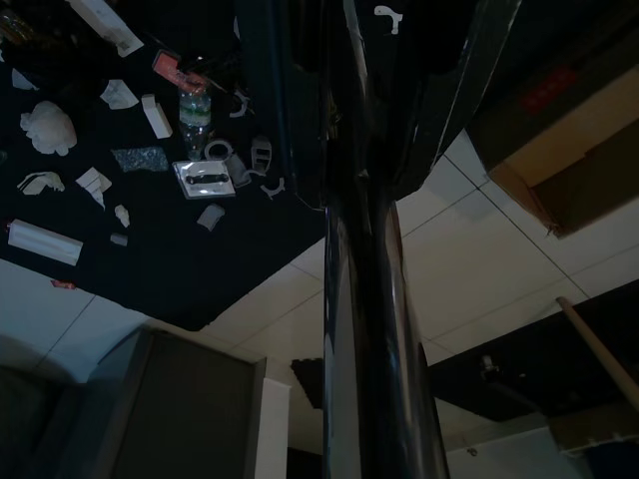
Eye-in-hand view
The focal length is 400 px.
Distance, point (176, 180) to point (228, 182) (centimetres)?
13.0 centimetres

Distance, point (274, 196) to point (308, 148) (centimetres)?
93.5 centimetres

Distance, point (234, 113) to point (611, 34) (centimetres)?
69.5 centimetres

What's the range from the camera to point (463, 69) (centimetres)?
6.1 centimetres

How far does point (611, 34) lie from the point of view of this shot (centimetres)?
67.4 centimetres

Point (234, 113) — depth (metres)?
0.828 metres

